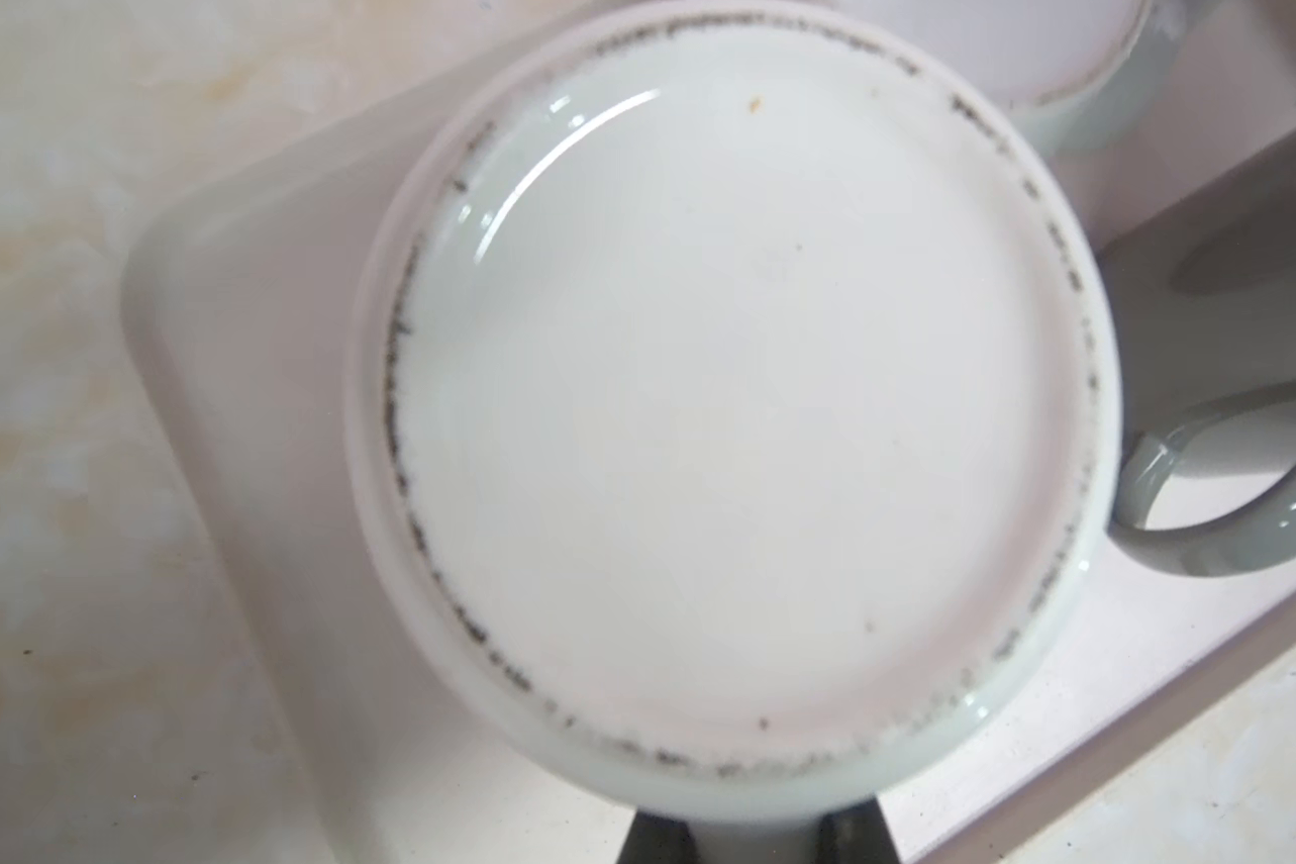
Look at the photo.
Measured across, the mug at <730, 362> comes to 3 inches.
